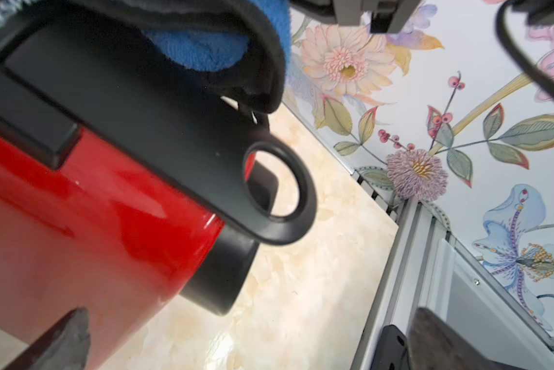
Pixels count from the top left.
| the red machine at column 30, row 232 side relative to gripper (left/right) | left |
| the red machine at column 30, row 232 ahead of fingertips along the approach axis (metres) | 0.02 |
